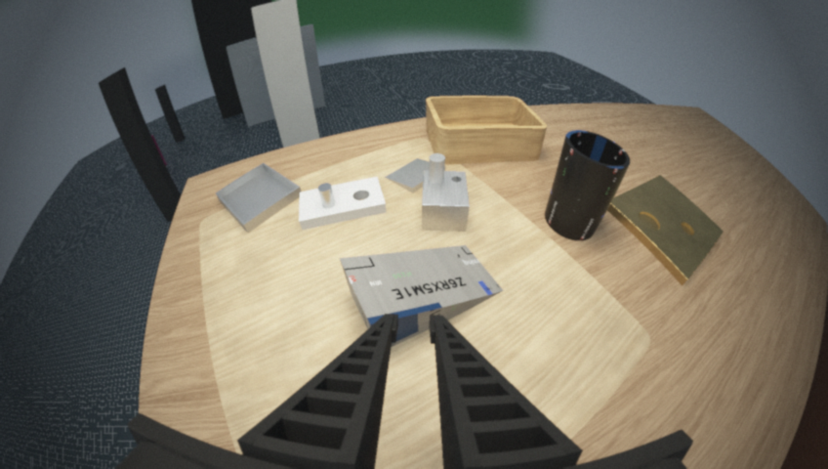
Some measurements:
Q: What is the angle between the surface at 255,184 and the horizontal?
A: about 0 degrees
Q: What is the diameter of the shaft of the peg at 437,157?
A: about 2cm
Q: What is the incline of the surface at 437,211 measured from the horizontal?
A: about 90 degrees
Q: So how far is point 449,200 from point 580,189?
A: about 14cm
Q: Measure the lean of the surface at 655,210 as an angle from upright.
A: about 89 degrees
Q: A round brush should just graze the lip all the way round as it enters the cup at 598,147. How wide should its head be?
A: about 7cm
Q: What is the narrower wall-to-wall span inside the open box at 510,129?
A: about 11cm
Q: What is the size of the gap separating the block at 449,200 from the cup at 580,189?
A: about 10cm
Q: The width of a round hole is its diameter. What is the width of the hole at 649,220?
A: about 4cm
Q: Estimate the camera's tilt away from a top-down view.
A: about 44 degrees
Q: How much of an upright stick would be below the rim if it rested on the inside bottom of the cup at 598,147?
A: about 10cm
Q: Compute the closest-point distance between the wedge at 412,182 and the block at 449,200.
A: about 1cm
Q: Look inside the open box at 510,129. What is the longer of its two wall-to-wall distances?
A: about 16cm
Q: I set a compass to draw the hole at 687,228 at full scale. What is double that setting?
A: about 3cm
